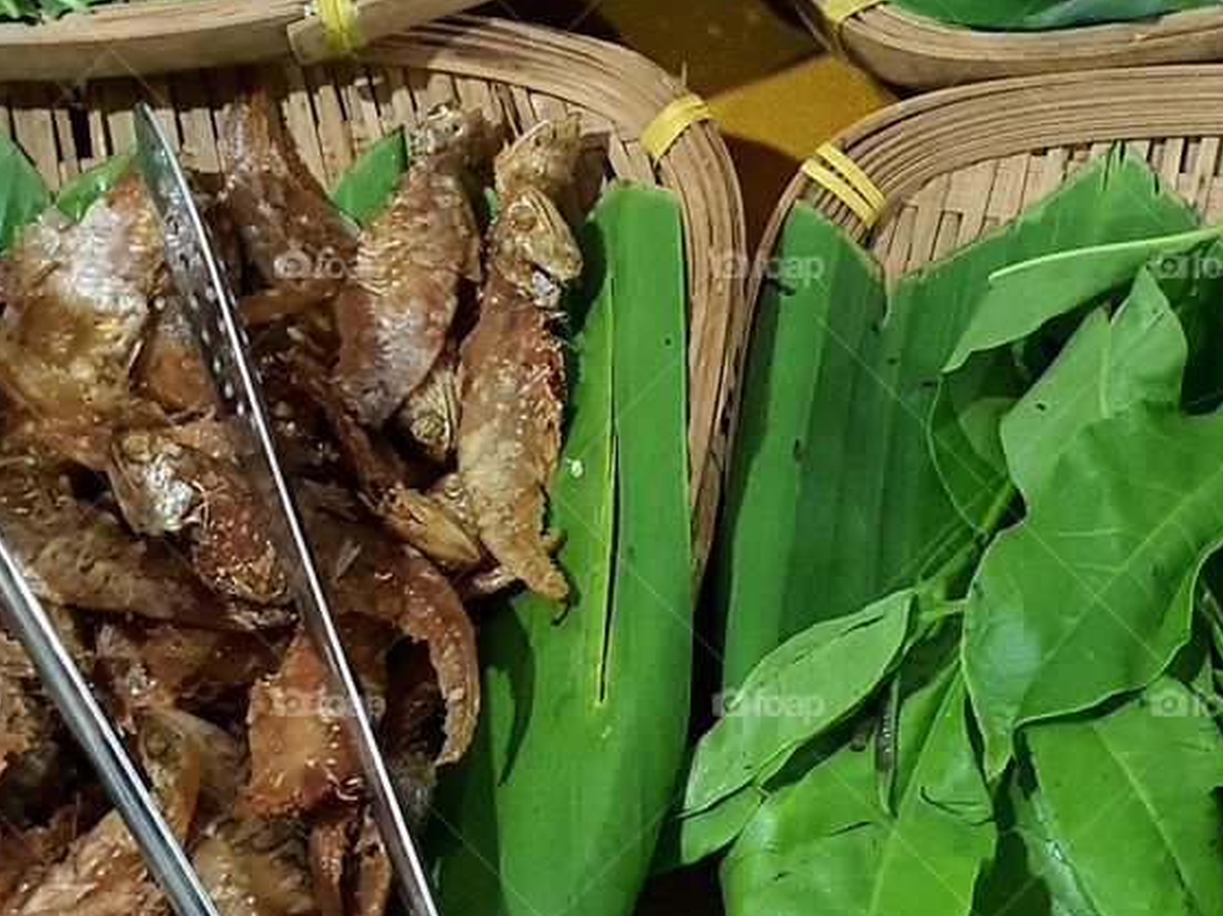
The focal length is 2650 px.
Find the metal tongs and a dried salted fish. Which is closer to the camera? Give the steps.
Metal tongs: at (77, 695), depth: about 42.7 cm
Dried salted fish: at (408, 272), depth: about 54.0 cm
Compare the depths: 42.7 < 54.0
Closer to the camera: metal tongs
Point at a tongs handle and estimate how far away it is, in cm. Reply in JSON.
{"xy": [312, 616], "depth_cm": 47.5}
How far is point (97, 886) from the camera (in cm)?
50.2
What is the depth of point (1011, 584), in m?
0.466
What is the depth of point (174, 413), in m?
0.530
